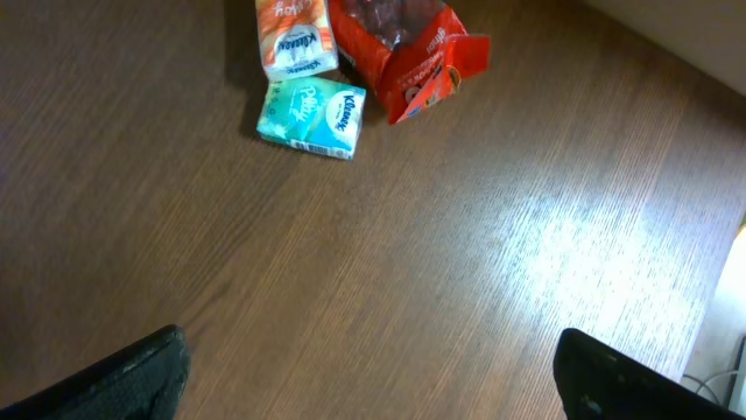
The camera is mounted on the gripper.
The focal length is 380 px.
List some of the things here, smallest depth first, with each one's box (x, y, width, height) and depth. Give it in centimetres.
1. orange tissue pack: [255, 0, 83, 82]; 27.0 cm
2. red snack bag: [329, 0, 162, 124]; 27.9 cm
3. teal tissue pack: [256, 77, 110, 83]; 28.6 cm

